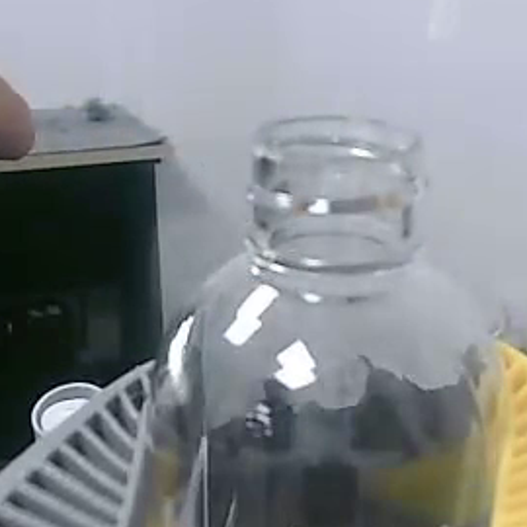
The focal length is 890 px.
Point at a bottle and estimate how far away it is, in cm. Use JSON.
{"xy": [328, 422], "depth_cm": 9.7}
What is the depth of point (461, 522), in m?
0.102
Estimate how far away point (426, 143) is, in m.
1.262
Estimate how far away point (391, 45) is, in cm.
132.5
